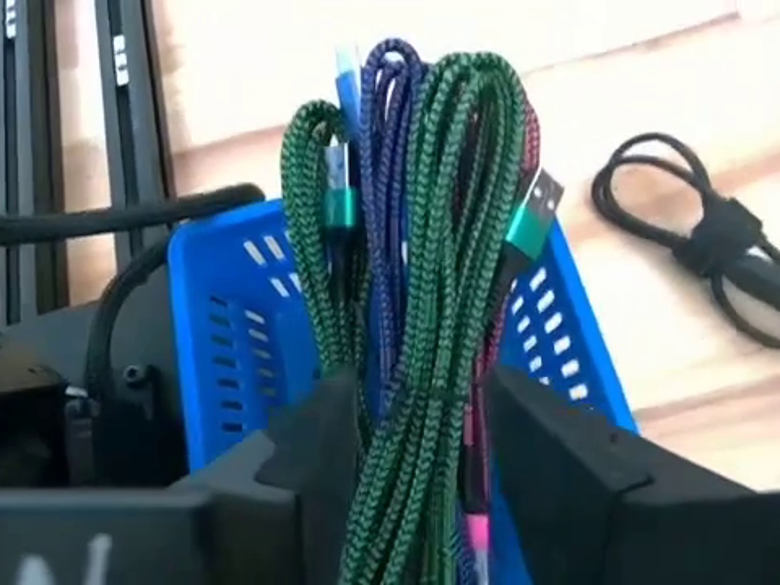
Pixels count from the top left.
Question: For this frame, decide whether the end effector is aligned with the blue basket seen at (566,351) to within 3 centimetres. Return a boolean.
Answer: false

Question: What is the depth gap between the gripper fingertips and the blue basket seen at (566,351), along the approach direction only, in cm? No need to be exact. Digits only.
Answer: 4

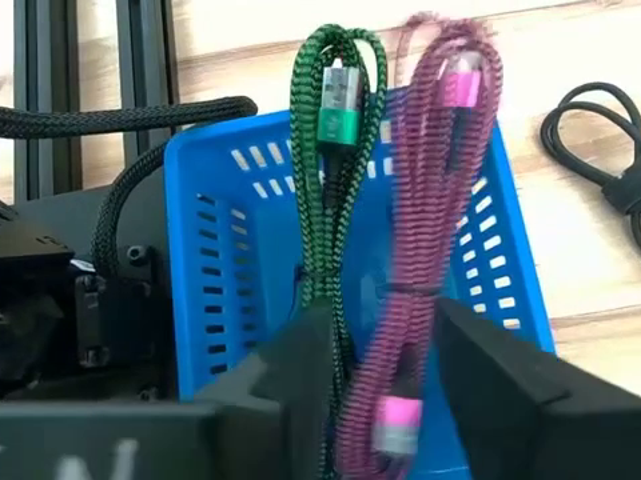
Question: What is the depth gap between the gripper fingertips and the blue basket seen at (230,268), along the approach direction only, in cm? No need to be exact. Digits only.
Answer: 7

